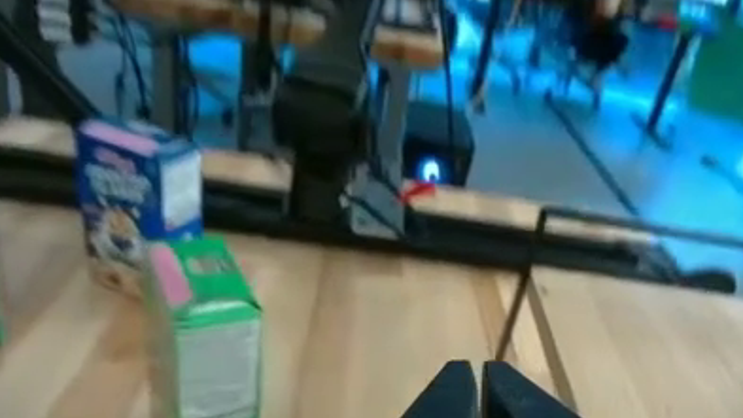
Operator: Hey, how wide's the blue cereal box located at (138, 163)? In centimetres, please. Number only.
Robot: 9
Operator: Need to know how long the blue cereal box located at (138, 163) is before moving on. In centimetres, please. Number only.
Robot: 12
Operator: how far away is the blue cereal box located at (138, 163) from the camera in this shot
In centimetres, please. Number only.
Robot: 40
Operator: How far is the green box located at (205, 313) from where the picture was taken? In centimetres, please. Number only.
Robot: 27
